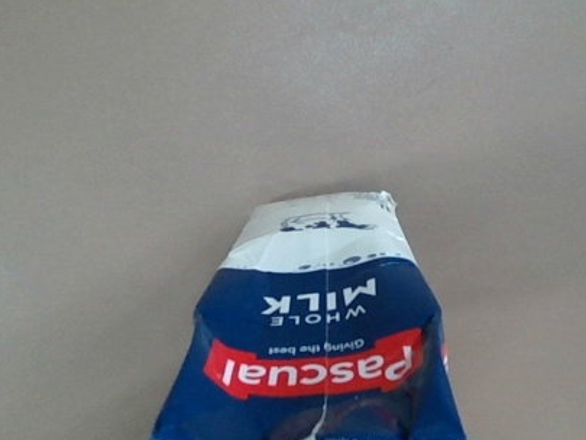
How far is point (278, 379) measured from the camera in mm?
128

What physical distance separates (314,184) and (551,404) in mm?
189

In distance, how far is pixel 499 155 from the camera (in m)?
0.290

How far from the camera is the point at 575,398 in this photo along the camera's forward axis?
1.008ft

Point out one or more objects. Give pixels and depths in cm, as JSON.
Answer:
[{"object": "carton", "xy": [317, 366], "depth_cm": 12.9}]

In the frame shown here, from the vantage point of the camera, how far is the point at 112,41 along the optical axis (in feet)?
0.972

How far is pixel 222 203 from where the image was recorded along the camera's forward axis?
1.001 ft

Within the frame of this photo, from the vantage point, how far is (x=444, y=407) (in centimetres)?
11.3

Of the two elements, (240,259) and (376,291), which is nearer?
(376,291)

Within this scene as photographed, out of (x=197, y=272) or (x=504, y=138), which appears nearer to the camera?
(x=504, y=138)

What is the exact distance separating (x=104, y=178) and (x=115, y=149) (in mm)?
16

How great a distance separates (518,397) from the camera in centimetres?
31.0

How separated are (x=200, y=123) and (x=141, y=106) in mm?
31

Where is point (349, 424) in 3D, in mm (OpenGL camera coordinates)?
(11, -41, -111)

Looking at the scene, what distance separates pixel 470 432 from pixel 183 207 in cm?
20.8

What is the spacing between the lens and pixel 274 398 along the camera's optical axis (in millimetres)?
123

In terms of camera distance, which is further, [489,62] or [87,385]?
[87,385]

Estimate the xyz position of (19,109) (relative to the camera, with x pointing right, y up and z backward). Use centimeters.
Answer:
(-13.9, 5.7, -30.5)
